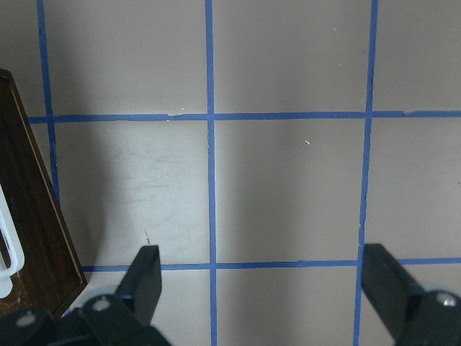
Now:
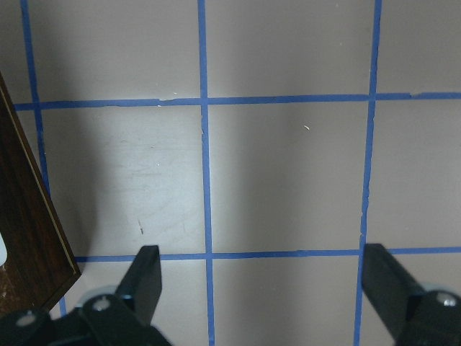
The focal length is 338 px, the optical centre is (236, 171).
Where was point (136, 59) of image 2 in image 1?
[147, 76]
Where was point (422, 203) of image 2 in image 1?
[416, 215]
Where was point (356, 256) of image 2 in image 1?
[355, 267]
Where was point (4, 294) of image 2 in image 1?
[19, 300]
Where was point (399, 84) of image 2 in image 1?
[393, 103]
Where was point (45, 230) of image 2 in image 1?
[55, 239]
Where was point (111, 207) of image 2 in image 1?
[118, 217]
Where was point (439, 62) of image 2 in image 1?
[430, 83]
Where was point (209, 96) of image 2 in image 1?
[215, 112]
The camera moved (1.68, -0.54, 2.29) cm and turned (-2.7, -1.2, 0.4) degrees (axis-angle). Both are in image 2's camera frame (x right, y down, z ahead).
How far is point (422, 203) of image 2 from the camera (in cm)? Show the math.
Match in image 1: (416, 215)
Lens distortion: small
Corrected for the turn = (416, 215) rotated by (2.7, 1.2, -0.4) degrees = (425, 198)
Shift in y = 198 - 203 = -5 px, too small to triangulate
Depth ~ 51.0 cm
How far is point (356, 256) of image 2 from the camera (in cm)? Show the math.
Match in image 1: (355, 267)
Lens distortion: small
Corrected for the turn = (355, 267) rotated by (2.7, 1.2, -0.4) degrees = (362, 250)
Shift in x = 362 - 356 = 6 px, too small to triangulate
Depth ~ 52.7 cm
